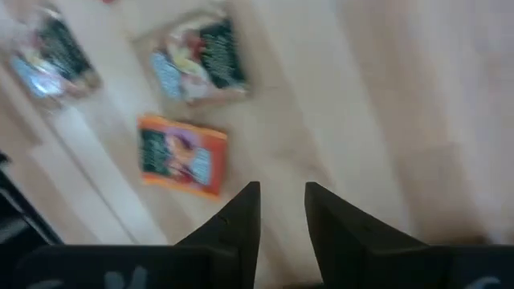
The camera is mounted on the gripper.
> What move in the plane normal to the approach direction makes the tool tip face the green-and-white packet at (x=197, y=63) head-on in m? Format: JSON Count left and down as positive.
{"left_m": 0.054, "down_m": -0.046}
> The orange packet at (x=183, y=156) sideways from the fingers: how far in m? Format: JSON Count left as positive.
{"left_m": 0.074}
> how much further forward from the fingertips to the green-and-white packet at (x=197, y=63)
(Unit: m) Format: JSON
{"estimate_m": 0.097}
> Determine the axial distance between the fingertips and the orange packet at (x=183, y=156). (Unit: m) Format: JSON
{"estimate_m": 0.108}
